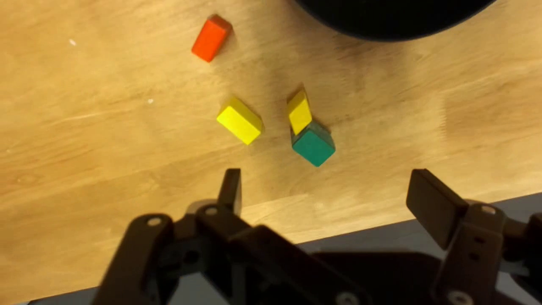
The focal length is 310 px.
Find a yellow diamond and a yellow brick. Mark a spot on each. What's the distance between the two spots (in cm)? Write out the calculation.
Yellow diamond: at (299, 112), depth ≈ 26.0 cm
Yellow brick: at (240, 120), depth ≈ 26.3 cm
Difference in the image plane ≈ 5.0 cm
Depth difference = 26.3 − 26.0 = 0.3 cm
Straight-line distance = √(difference in the image plane² + depth difference²) = √(5.0² + 0.3²) = 5.0 cm
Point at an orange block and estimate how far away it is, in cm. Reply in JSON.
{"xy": [211, 39], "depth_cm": 22.7}
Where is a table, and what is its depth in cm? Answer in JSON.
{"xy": [106, 169], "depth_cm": 32.5}
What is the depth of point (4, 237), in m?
0.376
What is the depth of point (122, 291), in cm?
7.8
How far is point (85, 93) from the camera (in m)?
0.284
